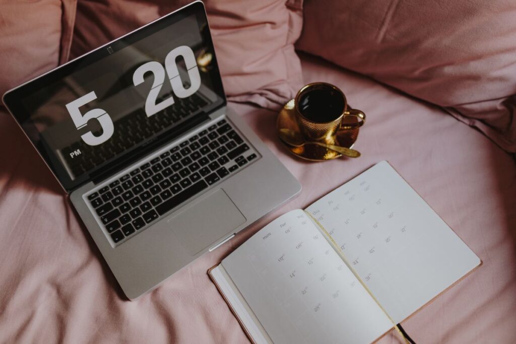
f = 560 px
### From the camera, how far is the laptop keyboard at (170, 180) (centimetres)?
Looks like 86.0 centimetres.

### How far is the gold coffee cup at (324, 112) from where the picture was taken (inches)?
Close to 34.7 inches.

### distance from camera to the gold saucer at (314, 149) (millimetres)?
About 893 millimetres.

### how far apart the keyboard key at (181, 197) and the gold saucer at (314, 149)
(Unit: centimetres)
Straight line: 22.5 centimetres.

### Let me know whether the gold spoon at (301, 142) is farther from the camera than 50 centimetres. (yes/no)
Yes

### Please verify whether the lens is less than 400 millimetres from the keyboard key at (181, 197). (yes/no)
No

